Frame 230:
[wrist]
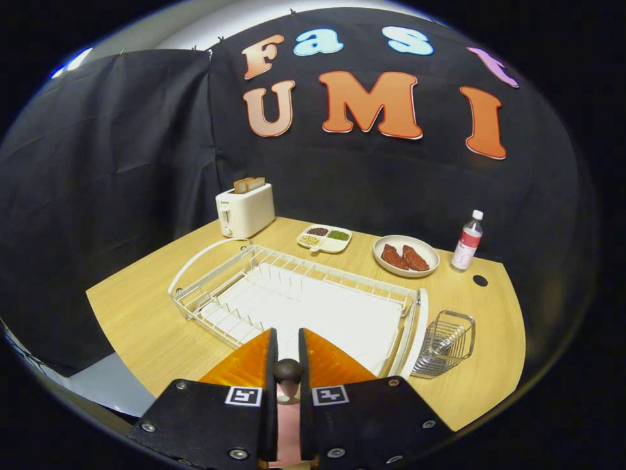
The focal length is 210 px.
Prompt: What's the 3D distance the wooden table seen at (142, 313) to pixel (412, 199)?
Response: 86.0 centimeters.

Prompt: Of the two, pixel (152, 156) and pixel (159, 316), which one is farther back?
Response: Pixel (152, 156).

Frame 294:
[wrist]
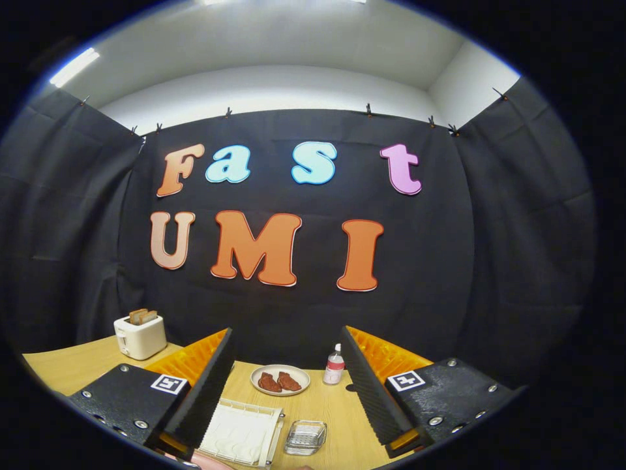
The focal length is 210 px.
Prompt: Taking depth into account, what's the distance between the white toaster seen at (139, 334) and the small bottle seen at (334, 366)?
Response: 64.1 centimeters.

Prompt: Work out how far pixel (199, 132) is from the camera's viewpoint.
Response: 89.2 centimeters.

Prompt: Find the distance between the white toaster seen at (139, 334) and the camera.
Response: 44.4 centimeters.

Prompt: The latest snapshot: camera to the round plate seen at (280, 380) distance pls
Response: 52.3 centimeters.

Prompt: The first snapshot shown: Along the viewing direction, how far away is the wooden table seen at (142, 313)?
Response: 32.7 centimeters.

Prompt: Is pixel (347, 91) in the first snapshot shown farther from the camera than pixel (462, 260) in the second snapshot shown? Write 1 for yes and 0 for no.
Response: 0

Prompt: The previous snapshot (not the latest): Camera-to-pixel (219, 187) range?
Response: 104.7 centimeters.

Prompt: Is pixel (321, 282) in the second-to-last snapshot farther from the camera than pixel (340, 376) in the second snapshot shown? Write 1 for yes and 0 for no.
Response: 0

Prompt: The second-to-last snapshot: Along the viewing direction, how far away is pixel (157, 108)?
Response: 63.4 centimeters.

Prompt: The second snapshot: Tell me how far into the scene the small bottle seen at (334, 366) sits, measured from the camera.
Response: 53.3 centimeters.

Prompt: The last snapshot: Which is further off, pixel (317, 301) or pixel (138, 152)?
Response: Pixel (138, 152).

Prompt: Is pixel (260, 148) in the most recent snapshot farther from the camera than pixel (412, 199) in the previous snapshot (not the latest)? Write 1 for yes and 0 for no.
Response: 1

